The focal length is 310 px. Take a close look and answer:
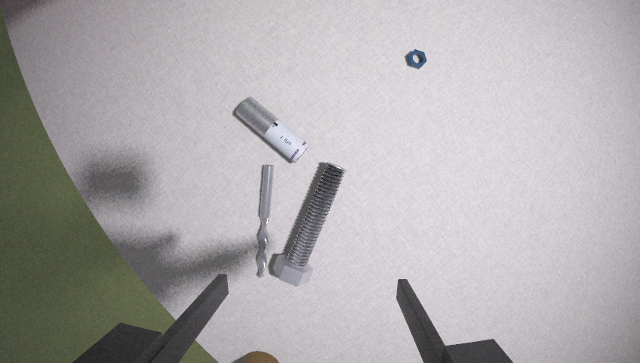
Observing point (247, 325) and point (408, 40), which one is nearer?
point (408, 40)

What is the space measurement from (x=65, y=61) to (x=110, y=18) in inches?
3.32

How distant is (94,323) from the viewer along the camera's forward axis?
1.26 meters

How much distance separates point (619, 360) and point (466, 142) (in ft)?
1.85

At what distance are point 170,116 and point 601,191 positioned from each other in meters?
0.52

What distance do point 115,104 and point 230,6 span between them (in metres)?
0.16

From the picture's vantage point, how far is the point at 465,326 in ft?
0.99

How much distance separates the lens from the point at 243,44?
0.28 m

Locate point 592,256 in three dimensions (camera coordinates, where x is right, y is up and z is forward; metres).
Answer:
(0.366, -0.101, 0.294)

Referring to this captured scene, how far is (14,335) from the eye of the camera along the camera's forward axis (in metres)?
1.31

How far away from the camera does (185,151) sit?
28.7 centimetres

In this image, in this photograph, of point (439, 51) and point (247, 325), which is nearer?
point (439, 51)

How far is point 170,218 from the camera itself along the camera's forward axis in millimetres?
294

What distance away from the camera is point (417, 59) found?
10.82 inches

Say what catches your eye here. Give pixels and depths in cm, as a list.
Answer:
- nut (420,55): 26.9 cm
- bolt (309,230): 27.1 cm
- battery (272,128): 26.3 cm

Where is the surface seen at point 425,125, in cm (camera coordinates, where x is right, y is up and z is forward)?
(10.0, 5.3, 28.1)

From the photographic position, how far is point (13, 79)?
1.12 metres
